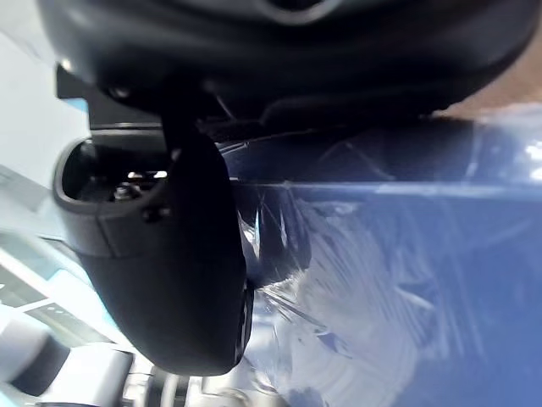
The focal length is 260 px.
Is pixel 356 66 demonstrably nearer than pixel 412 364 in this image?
Yes

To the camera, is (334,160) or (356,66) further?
(334,160)

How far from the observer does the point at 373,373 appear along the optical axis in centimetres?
10.5

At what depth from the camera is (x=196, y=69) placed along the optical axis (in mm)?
42

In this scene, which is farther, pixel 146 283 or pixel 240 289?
pixel 240 289

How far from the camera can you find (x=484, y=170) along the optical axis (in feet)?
0.157

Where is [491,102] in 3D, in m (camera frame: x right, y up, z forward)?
(0.059, 0.028, 0.070)

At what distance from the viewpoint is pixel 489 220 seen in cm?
4.4

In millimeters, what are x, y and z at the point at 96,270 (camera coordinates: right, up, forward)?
(-43, -16, 61)

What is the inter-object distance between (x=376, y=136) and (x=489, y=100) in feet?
0.114

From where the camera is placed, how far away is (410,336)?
0.262 ft

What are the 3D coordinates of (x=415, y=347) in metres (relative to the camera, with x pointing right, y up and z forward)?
(0.045, -0.046, 0.082)

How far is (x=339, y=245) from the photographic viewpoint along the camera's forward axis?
7.3cm

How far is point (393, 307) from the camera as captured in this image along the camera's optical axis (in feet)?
0.249

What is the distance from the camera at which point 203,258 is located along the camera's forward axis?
0.068 m

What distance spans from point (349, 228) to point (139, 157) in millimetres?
52

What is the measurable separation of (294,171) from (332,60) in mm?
39

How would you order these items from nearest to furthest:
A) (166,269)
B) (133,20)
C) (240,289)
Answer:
(133,20), (166,269), (240,289)

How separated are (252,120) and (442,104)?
0.046m

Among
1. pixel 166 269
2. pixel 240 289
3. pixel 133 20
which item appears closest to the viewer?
pixel 133 20

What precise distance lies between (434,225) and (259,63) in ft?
0.148

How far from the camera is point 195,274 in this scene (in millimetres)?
67

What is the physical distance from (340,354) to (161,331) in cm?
7.5
